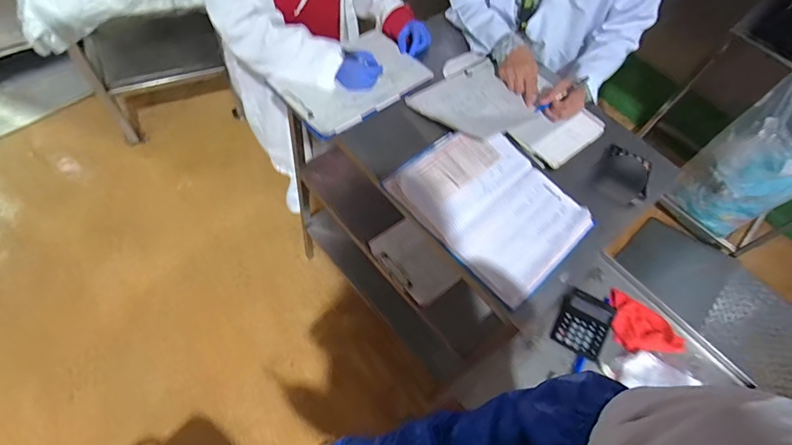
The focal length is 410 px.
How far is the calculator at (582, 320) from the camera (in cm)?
92.4
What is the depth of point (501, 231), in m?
0.802
